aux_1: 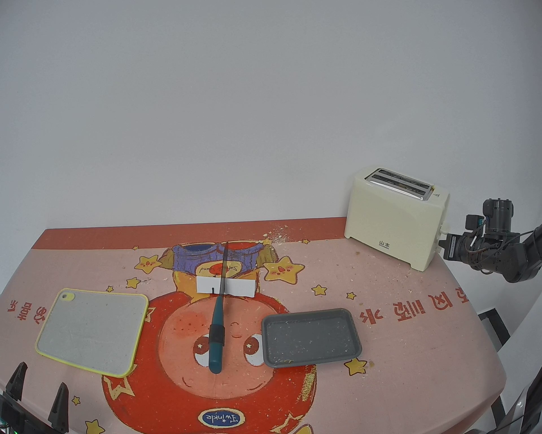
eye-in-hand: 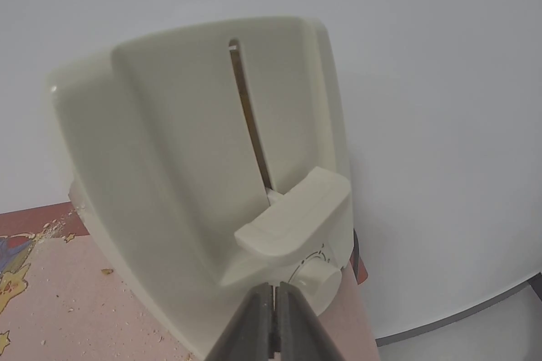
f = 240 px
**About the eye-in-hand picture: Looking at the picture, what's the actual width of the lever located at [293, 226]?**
2.5cm.

